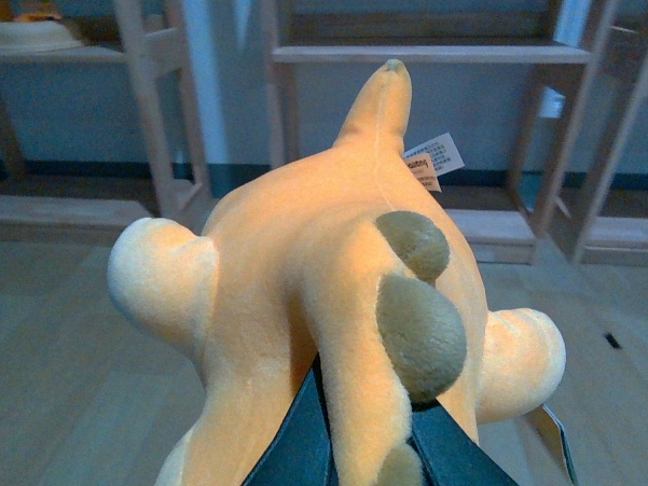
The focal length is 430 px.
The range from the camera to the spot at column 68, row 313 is 0.93 m.
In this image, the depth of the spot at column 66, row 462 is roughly 0.65 m.
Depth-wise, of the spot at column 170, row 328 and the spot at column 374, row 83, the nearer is the spot at column 170, row 328.
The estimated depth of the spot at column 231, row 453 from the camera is 0.11 m.
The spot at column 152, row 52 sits 0.97 m from the camera.
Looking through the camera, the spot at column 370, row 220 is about 0.09 m away.
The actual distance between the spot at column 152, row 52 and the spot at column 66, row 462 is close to 0.84 m.
